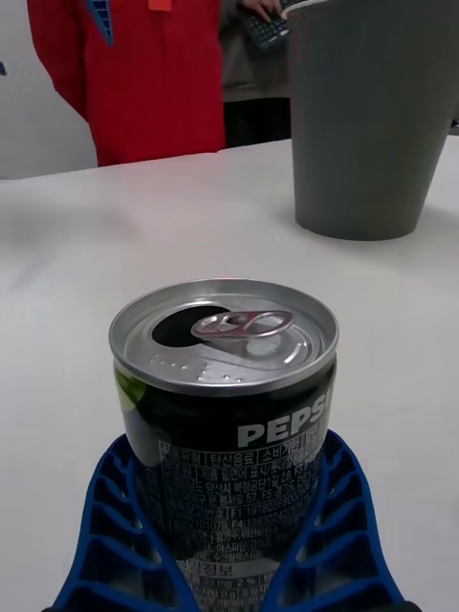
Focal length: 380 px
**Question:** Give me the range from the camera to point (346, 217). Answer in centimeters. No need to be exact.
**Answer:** The depth is 43 centimeters.

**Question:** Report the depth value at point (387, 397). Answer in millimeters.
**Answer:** 229 millimeters from the camera.

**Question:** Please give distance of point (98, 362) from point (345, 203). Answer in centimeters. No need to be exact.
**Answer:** approx 31 centimeters

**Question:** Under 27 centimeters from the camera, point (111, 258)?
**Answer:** no

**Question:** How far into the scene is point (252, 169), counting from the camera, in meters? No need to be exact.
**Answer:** Estimated at 0.77 meters.

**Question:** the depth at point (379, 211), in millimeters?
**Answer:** Estimated at 418 millimeters.

